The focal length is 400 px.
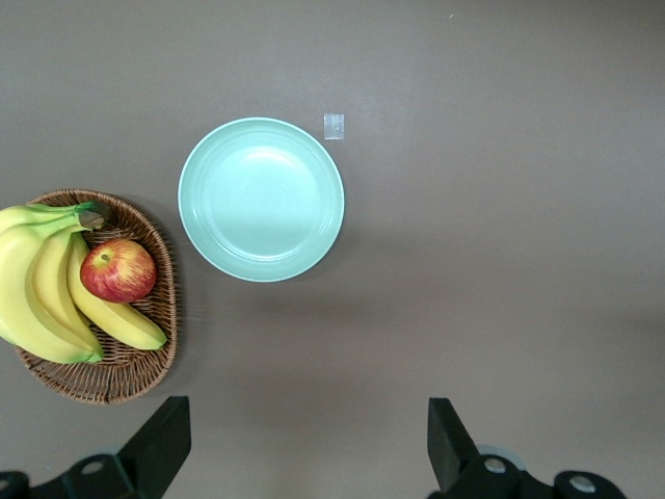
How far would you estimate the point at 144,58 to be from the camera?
46.6cm

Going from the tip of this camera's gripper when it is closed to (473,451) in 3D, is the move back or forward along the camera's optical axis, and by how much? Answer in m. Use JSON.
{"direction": "back", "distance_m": 0.049}

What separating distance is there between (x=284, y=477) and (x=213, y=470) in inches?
4.15

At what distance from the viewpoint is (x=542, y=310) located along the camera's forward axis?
555mm

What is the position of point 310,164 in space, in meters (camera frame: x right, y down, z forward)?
(-0.031, -0.110, 0.495)

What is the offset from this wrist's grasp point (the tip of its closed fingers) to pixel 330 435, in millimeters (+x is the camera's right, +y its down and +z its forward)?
(3, 202, 423)

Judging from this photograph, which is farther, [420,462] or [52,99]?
[420,462]

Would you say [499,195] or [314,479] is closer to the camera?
[499,195]

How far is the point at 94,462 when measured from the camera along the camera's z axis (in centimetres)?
10.4

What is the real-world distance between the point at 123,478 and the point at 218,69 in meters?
0.470

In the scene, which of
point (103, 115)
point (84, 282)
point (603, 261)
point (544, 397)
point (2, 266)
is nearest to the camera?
point (2, 266)

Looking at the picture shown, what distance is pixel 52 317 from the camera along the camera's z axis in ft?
1.457

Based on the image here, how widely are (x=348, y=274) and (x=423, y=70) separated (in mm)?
268

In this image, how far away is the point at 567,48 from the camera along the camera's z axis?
47.9 cm

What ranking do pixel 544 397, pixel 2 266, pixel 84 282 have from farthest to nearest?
1. pixel 544 397
2. pixel 84 282
3. pixel 2 266

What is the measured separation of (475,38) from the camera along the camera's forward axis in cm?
47.4

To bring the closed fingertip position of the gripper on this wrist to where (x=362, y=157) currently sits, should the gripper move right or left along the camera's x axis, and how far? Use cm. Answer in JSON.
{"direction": "right", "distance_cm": 4.3}

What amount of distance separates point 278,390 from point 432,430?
45.7cm

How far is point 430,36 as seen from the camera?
471mm

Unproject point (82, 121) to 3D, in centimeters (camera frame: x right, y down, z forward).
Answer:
(-30.4, -16.0, 47.9)

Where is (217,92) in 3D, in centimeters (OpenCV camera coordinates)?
(-14.1, -19.3, 47.7)

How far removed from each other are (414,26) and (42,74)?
17.26 inches

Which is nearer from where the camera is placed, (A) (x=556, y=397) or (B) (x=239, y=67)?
(B) (x=239, y=67)

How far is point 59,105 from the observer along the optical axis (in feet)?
1.557

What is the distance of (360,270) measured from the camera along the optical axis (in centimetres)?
53.3

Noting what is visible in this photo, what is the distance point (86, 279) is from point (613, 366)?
2.320 ft

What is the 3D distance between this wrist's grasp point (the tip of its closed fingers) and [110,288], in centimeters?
37.4
